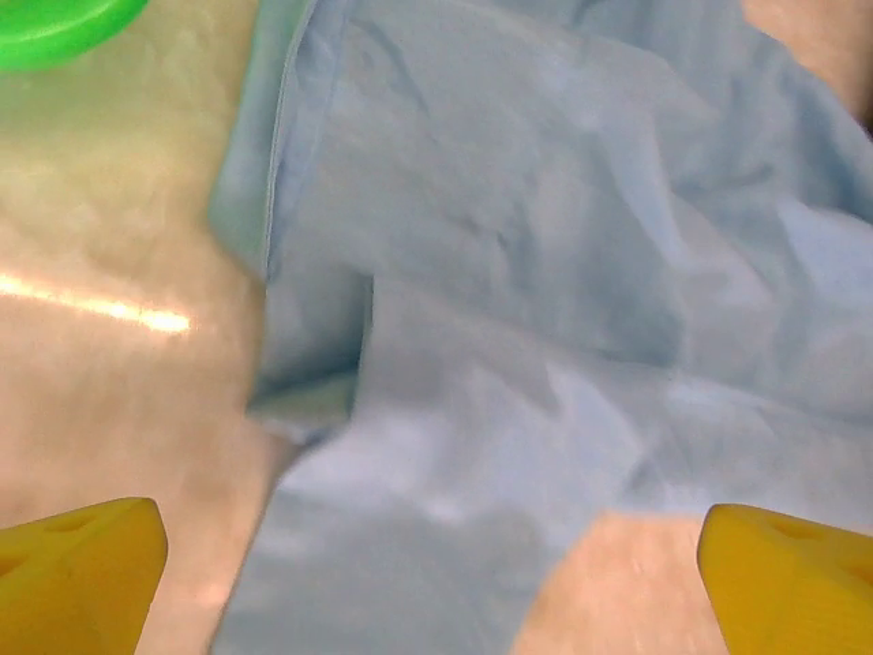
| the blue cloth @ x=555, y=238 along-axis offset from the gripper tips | 21 cm |
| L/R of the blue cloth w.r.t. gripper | right |
